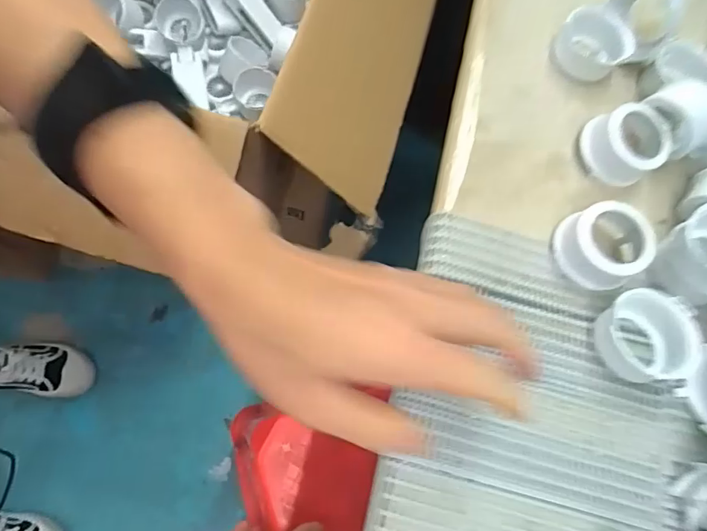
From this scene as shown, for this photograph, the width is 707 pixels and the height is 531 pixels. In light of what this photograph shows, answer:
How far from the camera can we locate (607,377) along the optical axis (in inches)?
11.15

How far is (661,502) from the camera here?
26.4 centimetres

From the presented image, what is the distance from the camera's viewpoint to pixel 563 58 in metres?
0.36

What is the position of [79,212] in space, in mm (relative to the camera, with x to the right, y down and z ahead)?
(-266, -52, 453)

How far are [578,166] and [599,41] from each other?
103 millimetres

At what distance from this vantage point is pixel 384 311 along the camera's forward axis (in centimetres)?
18.4

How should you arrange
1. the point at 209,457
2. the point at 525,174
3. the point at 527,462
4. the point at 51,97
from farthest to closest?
1. the point at 209,457
2. the point at 525,174
3. the point at 527,462
4. the point at 51,97

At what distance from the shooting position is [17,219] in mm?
450

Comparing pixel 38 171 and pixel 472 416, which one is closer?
pixel 472 416

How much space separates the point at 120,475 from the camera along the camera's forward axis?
2.806ft

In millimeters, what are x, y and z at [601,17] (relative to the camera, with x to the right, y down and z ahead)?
(189, -189, 356)

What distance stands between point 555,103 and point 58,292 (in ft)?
3.21

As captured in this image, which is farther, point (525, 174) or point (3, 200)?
point (3, 200)

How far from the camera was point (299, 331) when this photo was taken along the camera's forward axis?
0.576 feet

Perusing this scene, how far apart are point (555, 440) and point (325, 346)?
0.563 ft

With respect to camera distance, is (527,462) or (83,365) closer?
(527,462)

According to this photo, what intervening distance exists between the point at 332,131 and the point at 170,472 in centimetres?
76.3

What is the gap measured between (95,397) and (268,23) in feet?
2.43

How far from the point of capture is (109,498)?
83.5 cm

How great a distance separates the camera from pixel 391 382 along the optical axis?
181mm

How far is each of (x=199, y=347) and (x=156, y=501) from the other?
0.28 m

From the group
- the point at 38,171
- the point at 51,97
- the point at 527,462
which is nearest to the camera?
the point at 51,97

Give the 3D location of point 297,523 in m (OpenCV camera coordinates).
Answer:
(-0.057, 0.259, 0.469)
